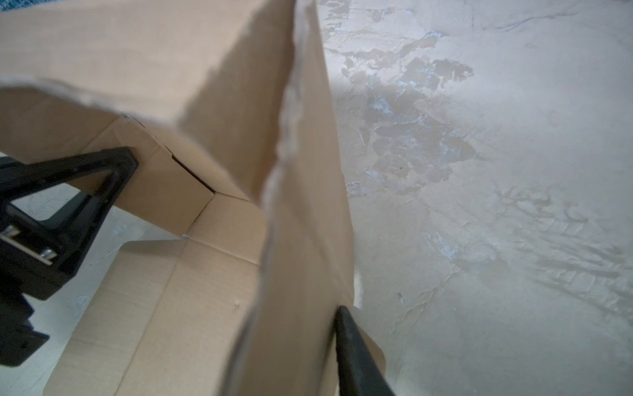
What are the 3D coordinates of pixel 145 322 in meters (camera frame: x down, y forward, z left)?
(0.099, 0.184, 0.139)

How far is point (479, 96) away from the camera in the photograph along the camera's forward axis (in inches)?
7.98

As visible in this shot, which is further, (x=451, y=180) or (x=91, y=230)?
(x=451, y=180)

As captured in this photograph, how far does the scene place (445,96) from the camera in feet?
0.689

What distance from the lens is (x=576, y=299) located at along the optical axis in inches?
5.42

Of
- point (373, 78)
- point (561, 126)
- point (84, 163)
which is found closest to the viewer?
point (84, 163)

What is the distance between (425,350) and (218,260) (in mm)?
168

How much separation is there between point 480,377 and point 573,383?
0.046 m

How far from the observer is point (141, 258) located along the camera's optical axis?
0.203 m

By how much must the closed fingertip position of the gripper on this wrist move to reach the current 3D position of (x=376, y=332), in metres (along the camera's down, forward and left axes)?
(0.039, 0.060, -0.045)

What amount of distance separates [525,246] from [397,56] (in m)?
0.201

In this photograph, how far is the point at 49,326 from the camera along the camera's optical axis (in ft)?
0.703

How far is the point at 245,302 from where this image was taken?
7.01 inches

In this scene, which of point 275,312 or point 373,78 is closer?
point 275,312

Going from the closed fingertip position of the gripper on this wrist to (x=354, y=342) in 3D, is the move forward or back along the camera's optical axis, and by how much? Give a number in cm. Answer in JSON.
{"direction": "back", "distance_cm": 2.2}

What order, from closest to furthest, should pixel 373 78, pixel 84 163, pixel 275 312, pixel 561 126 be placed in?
1. pixel 275 312
2. pixel 84 163
3. pixel 561 126
4. pixel 373 78

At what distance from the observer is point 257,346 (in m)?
0.056

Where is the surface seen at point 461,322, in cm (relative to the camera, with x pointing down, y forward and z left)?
(7.8, 14.6, -9.7)

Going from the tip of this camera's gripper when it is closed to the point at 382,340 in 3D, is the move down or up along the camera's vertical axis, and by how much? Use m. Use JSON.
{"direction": "down", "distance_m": 0.042}

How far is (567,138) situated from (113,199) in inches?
13.22

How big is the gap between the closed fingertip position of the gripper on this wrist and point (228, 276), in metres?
0.118

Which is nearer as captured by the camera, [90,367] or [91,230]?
[91,230]

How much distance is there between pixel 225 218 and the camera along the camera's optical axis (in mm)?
208

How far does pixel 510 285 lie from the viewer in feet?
0.484

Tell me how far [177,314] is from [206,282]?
1.26 inches

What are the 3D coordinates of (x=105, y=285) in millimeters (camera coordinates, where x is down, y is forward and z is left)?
(76, 200, 186)

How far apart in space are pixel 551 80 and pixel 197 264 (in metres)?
0.344
